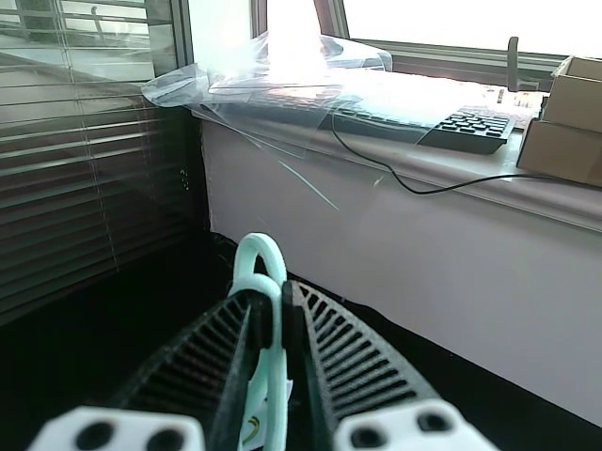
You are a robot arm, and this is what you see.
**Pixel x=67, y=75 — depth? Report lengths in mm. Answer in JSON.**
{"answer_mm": 604}

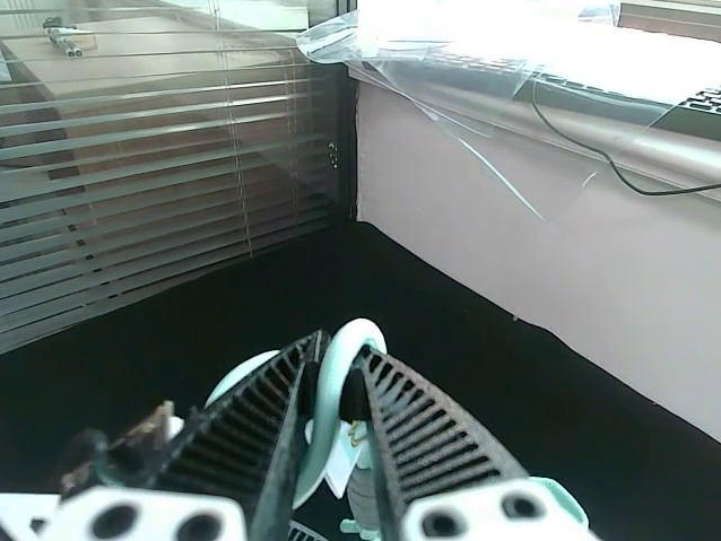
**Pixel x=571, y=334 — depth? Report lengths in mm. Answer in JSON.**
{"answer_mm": 605}

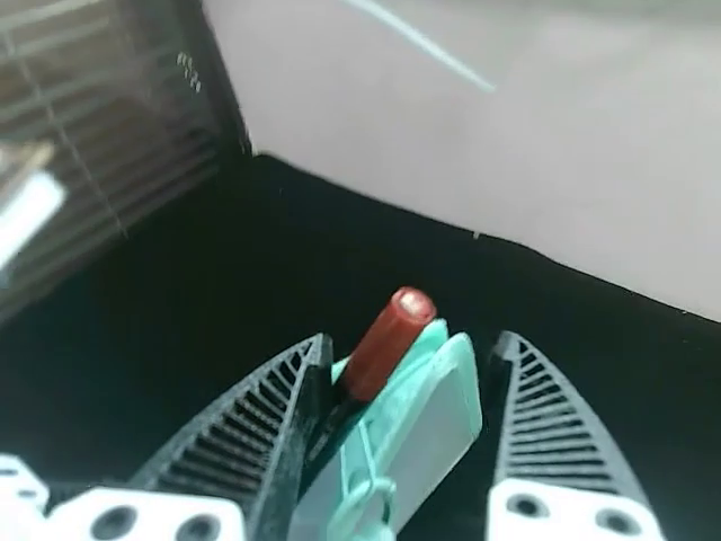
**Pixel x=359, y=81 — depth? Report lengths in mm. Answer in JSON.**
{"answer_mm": 465}

